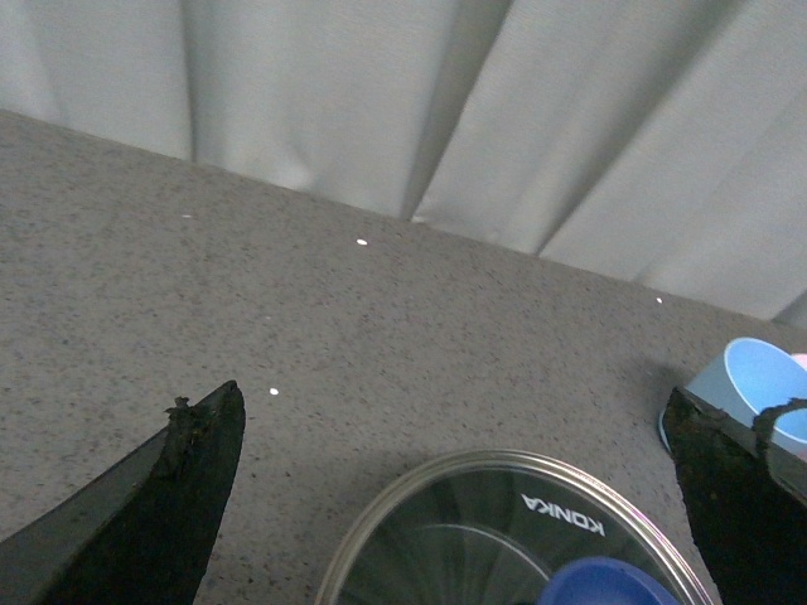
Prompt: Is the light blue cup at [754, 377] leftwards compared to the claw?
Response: no

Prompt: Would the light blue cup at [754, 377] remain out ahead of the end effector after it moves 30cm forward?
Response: no

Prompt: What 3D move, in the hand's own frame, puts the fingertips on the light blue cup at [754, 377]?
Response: 23.3cm to the right, 14.5cm down, 19.6cm forward

